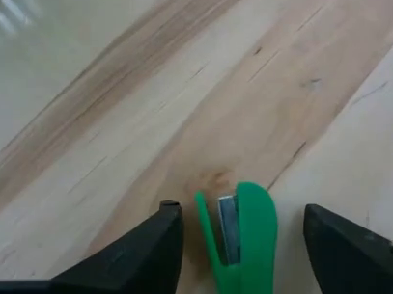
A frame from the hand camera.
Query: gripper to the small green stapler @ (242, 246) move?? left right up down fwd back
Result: Left by 0 centimeters, then down by 0 centimeters, then back by 1 centimeter.
